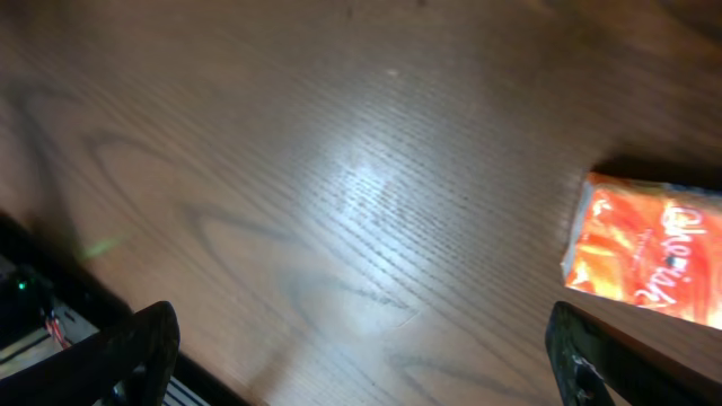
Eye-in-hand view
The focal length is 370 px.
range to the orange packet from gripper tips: 13.3 cm
